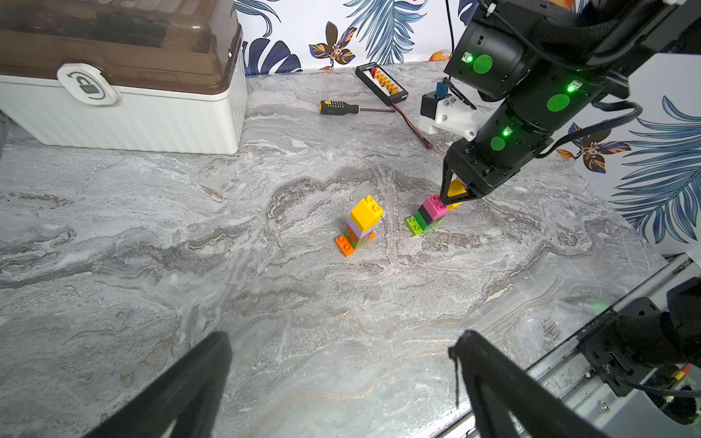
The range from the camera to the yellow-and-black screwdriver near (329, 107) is 54.9 centimetres.
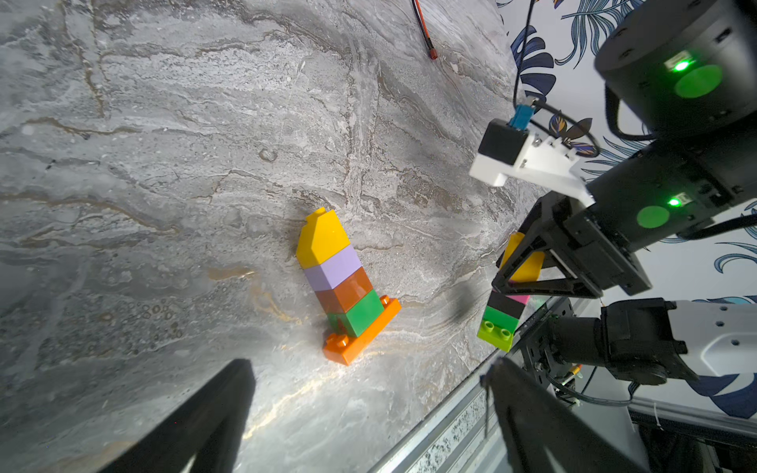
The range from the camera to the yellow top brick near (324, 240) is 19.8 centimetres.
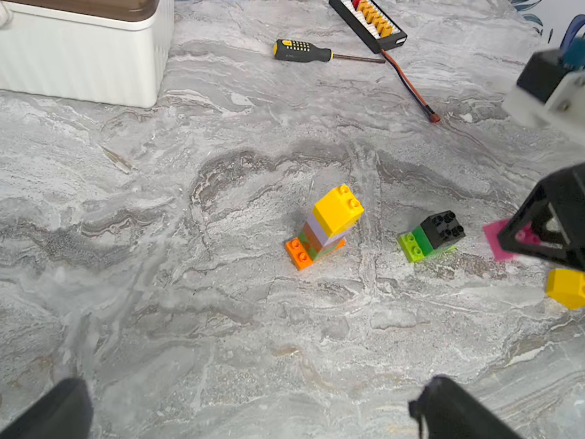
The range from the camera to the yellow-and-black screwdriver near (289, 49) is 54.7 centimetres.
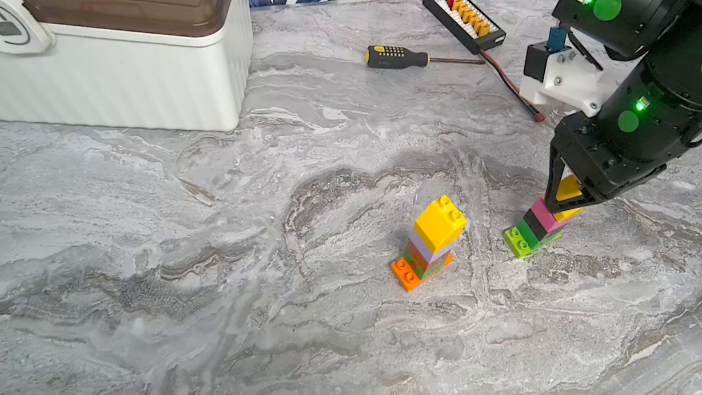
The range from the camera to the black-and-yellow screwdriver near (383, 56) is 54.4 centimetres.
